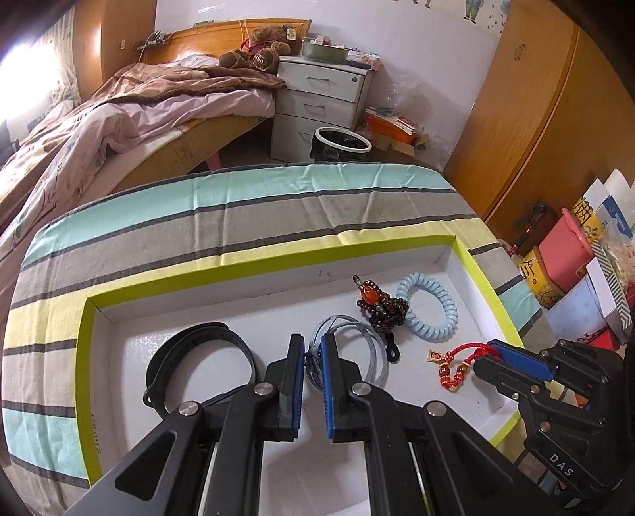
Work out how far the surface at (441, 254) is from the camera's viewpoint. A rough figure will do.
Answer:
190 mm
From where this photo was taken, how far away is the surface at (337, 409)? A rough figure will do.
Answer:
73 mm
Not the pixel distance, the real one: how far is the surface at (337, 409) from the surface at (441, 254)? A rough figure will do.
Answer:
168 mm
